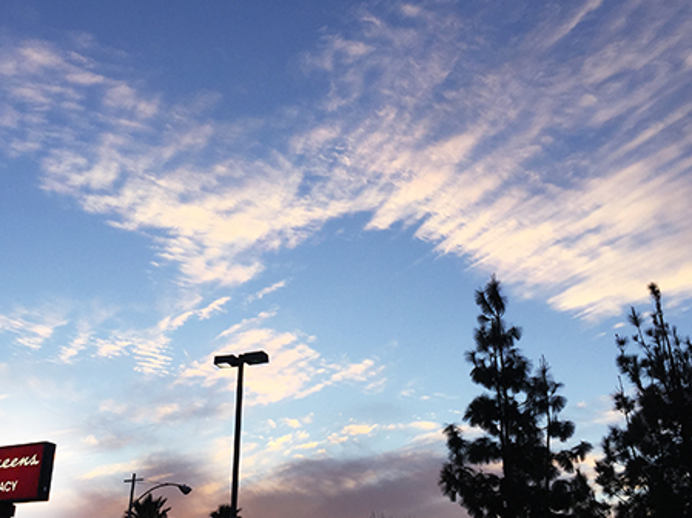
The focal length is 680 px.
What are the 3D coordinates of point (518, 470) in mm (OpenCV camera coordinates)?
(5849, 7250, 23857)

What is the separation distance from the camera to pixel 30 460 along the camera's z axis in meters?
39.6

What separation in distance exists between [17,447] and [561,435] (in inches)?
1268

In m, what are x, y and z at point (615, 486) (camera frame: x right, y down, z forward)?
(9.02, 7.66, 23.75)

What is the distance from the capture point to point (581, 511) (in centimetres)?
2299

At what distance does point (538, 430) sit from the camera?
24584mm

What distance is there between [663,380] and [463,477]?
25.4 feet

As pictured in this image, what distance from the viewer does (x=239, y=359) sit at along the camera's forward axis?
27.8 metres

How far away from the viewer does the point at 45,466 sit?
39311 millimetres

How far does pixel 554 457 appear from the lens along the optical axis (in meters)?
24.0

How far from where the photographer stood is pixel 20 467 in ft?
130

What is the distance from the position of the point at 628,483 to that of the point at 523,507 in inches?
144

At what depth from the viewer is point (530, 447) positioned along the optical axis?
24179mm

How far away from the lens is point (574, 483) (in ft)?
76.6

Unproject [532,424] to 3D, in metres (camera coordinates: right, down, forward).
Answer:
(6.53, 5.86, 24.70)
